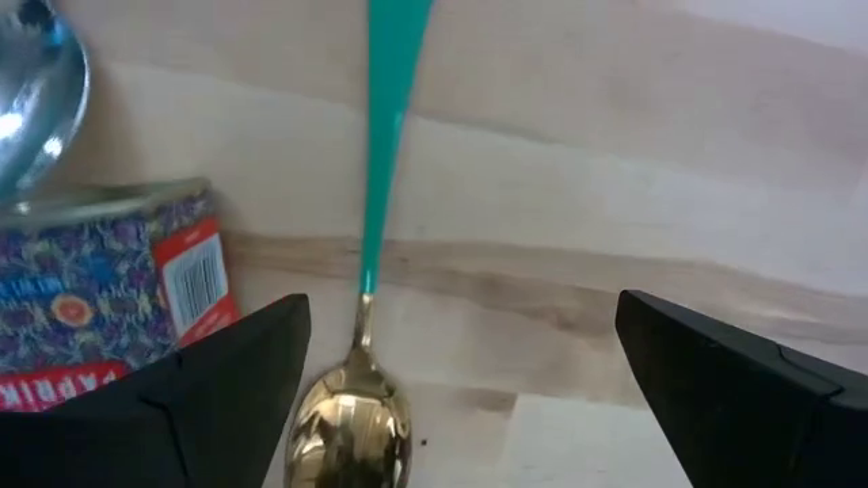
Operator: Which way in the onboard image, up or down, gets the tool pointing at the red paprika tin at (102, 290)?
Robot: Up.
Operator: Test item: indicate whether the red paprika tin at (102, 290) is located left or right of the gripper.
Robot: Left.
